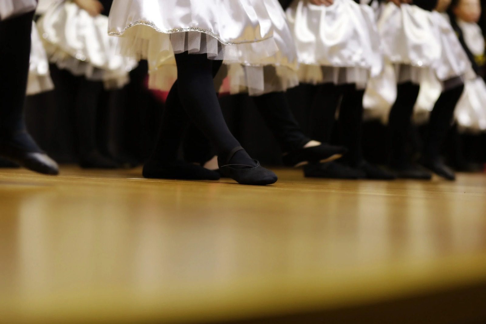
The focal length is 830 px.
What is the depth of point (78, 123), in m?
3.033
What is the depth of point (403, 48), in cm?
289.4
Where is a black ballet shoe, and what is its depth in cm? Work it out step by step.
Pixel: (177, 171)
Opposite edges: (144, 168), (218, 174)
Size in pixels = sqrt((218 - 144)^2 + (174 - 168)^2) = 74 px
Actual size ≈ 19.0 cm
Depth = focal length * actual size / size in pixels = 830 * 19.0 / 74 = 213.1 cm
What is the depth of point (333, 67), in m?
2.616
